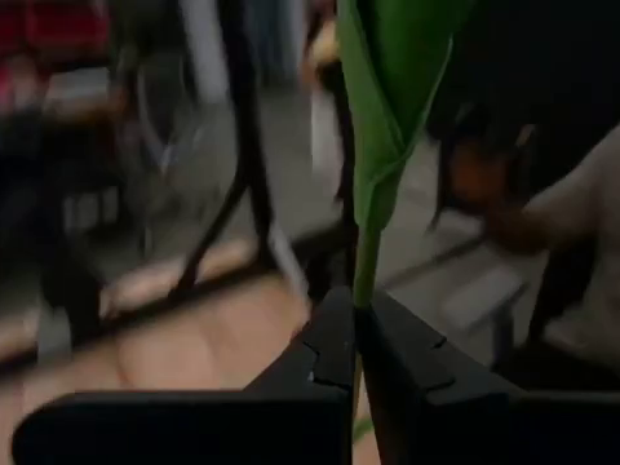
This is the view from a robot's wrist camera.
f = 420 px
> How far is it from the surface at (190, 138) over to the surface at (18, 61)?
3.8 feet
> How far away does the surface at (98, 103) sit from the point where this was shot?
8.4 feet
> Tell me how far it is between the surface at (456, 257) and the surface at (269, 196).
6.5 feet
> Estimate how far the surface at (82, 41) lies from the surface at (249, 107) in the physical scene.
9.8 feet
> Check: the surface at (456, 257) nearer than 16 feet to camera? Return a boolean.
True
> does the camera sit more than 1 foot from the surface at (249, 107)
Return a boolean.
True
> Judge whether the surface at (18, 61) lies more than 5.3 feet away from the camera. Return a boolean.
True
